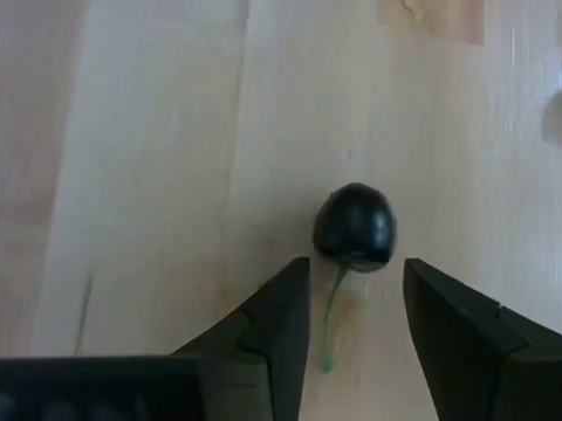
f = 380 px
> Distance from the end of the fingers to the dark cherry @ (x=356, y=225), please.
approximately 1.5 cm
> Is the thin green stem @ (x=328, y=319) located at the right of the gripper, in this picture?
nope
